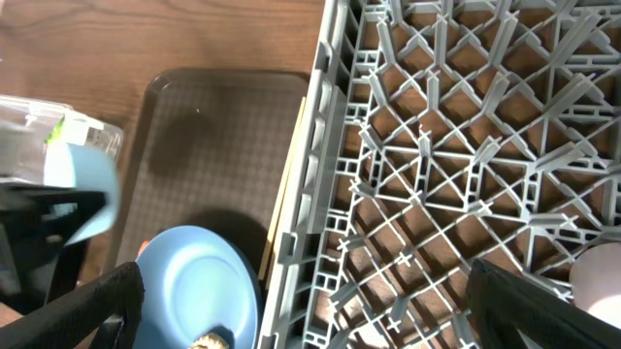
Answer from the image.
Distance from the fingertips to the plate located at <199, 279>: 377 mm.
